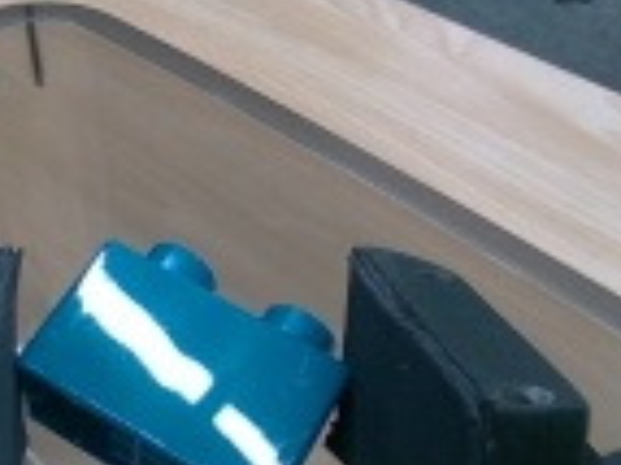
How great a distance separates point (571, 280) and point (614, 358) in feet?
0.061

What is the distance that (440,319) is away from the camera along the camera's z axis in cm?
8.7

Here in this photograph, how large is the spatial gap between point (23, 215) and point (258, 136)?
10.6cm

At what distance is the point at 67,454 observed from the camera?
314 mm

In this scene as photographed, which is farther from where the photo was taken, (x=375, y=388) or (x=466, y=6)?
(x=466, y=6)

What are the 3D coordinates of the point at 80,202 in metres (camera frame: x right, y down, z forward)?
(-0.078, -0.011, 0.314)

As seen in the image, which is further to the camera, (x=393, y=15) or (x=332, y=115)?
(x=393, y=15)

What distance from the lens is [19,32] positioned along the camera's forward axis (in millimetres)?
275

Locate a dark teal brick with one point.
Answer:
(184, 384)

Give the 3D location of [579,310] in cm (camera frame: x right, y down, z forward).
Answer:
(5.5, 1.7, 21.4)

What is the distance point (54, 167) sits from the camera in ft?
1.001

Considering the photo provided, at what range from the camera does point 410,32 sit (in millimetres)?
495

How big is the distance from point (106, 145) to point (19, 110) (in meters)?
0.030

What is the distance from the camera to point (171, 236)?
300 mm

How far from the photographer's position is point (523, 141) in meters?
0.443

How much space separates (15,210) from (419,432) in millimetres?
254

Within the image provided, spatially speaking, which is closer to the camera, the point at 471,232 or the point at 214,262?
the point at 471,232

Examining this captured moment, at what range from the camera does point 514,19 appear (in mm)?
1590
